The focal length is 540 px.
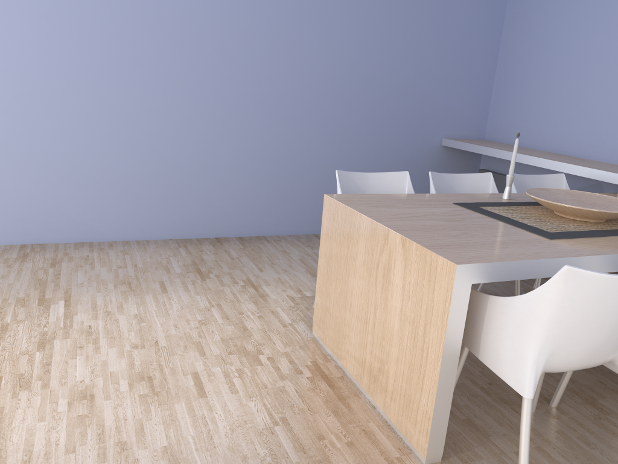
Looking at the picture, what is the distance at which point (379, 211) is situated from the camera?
2.24 meters

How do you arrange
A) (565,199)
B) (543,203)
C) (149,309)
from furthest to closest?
1. (149,309)
2. (565,199)
3. (543,203)

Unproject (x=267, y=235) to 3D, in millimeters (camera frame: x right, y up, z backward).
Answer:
(-334, -32, -4327)

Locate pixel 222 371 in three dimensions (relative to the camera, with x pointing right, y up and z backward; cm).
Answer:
(-37, -59, -229)

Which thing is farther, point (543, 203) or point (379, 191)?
point (379, 191)

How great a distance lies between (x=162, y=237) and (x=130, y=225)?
25 cm

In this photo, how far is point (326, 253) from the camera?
2.51 meters

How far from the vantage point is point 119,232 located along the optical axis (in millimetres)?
3878

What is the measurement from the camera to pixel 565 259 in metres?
1.79

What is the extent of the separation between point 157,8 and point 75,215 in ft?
4.99

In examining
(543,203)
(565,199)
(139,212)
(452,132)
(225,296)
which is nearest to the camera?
(543,203)

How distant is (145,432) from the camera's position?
1.86m

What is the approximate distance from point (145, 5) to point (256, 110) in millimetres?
1020

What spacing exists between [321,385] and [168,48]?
8.44 ft

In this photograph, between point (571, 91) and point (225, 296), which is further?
point (571, 91)

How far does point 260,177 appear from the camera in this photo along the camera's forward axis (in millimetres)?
4164

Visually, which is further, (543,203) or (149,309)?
(149,309)

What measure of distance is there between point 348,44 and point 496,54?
144cm

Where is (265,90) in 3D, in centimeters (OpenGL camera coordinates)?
(-33, 105, -399)

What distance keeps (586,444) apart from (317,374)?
1.06 metres

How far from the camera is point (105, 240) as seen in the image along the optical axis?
12.6ft

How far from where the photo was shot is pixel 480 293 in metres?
1.76

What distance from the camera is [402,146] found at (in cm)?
457
